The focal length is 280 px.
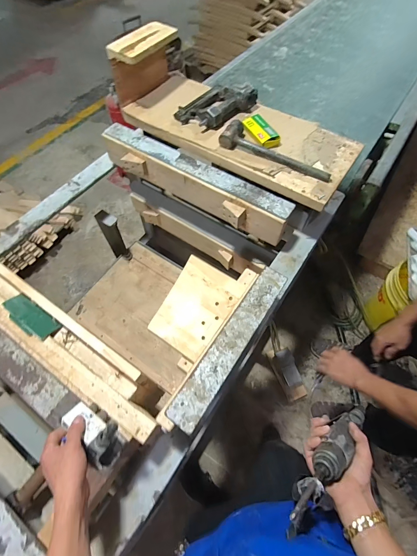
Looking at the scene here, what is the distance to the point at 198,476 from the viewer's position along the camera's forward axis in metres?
1.116

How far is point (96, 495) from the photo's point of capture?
0.499 metres

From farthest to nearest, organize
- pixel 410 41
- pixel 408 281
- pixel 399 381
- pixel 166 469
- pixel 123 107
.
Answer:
pixel 410 41 → pixel 399 381 → pixel 408 281 → pixel 123 107 → pixel 166 469

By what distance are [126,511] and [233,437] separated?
0.784 meters

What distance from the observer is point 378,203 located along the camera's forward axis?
1721 mm

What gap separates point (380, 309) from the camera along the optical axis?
4.281 feet

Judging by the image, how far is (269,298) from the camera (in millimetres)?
635

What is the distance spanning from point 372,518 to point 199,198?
0.801 metres

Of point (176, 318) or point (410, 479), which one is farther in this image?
point (410, 479)

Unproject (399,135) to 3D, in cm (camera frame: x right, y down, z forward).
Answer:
(78.9, -58.9, 113.9)

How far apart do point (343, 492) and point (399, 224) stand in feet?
5.363

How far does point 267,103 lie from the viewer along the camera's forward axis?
1.271 metres

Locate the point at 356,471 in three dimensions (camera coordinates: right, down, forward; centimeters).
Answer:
(22.6, 29.7, 42.3)

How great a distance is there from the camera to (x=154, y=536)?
1.050m

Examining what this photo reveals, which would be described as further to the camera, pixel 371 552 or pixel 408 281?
pixel 408 281

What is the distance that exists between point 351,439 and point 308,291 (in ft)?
3.647

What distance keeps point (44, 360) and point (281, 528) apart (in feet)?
1.691

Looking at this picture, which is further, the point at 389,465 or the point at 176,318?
the point at 389,465

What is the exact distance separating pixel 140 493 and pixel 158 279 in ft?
2.893

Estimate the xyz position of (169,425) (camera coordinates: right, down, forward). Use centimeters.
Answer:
(-7.4, 27.9, 51.9)

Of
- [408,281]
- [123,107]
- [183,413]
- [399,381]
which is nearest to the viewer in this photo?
[183,413]

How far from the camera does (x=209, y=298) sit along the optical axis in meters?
0.655

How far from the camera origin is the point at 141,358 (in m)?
1.163
